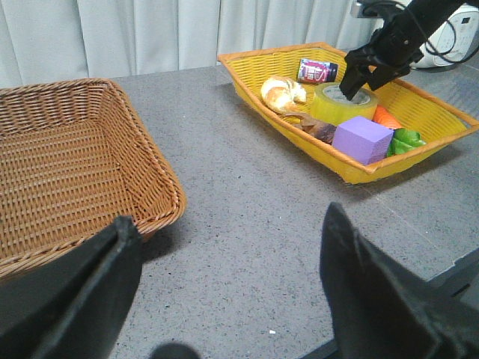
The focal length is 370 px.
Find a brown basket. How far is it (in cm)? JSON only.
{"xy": [82, 164], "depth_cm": 49.8}
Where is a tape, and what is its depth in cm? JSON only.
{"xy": [331, 108], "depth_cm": 61.5}
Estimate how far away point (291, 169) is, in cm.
55.1
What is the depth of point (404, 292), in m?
0.074
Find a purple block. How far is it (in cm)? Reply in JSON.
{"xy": [364, 140], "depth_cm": 49.8}
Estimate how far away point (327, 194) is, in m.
0.511
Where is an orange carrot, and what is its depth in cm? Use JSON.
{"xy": [383, 117], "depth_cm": 62.5}
